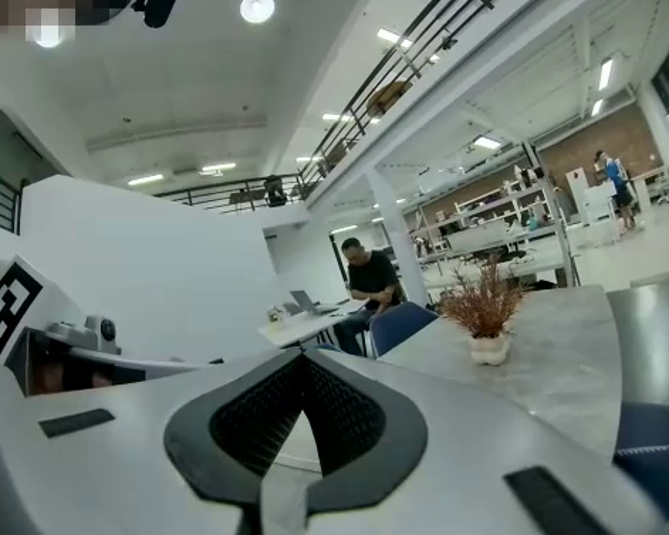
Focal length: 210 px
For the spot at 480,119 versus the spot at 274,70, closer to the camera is the spot at 480,119.
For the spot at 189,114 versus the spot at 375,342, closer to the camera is the spot at 375,342.
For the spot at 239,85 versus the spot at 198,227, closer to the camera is the spot at 198,227.
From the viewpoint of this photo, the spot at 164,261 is 2.26 m away.
